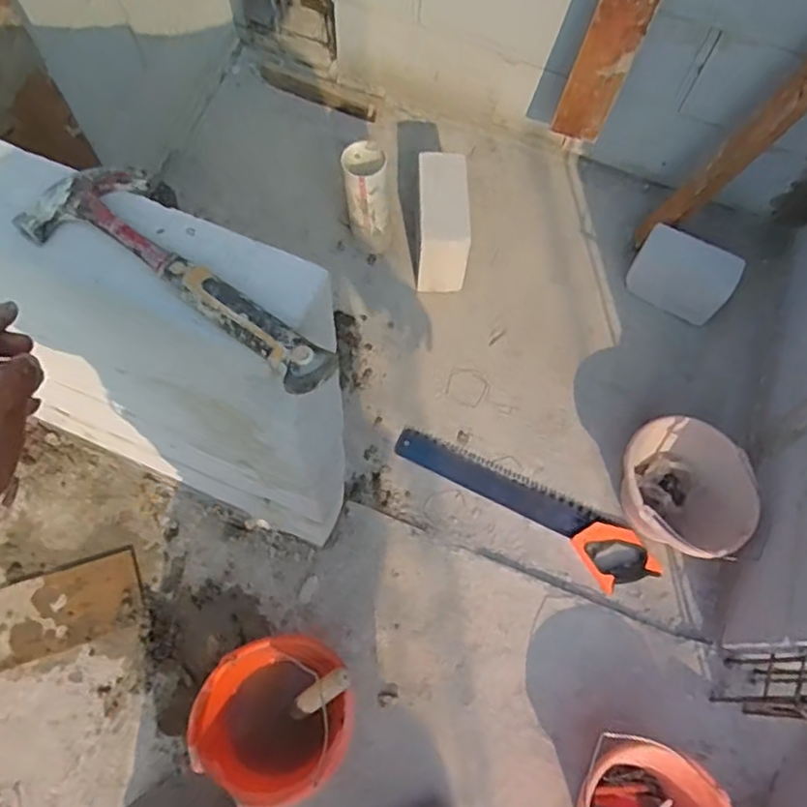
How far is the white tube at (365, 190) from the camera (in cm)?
140.5
